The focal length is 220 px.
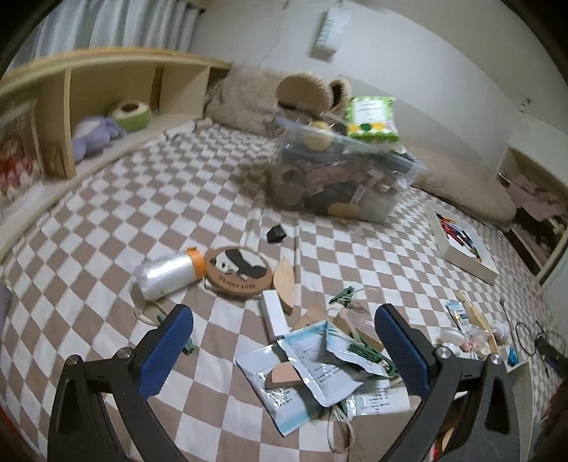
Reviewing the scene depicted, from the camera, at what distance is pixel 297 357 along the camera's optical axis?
0.688 feet

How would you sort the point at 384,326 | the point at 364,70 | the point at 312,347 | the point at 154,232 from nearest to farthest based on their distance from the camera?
the point at 384,326
the point at 312,347
the point at 154,232
the point at 364,70

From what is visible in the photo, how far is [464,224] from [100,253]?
1150mm

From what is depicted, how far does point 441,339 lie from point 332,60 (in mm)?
1292

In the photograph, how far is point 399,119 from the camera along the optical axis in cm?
98.7

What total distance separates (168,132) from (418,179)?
1.076 meters

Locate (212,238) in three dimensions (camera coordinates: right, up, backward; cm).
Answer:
(-11.6, 0.9, -34.9)

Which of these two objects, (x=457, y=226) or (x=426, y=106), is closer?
(x=457, y=226)

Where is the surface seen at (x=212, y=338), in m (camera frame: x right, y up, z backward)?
(-0.078, -0.106, -0.220)

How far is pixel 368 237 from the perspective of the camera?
0.483m

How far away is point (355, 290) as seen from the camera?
34.5 centimetres

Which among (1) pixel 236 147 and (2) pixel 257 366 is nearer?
(2) pixel 257 366

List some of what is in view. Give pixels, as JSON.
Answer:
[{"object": "clear plastic bin", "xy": [341, 178]}]

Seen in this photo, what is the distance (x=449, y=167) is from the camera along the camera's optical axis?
2.777 ft

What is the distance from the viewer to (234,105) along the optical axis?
2.573 feet

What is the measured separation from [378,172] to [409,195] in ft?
1.554

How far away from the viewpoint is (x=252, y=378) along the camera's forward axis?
193 millimetres

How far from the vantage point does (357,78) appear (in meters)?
0.894
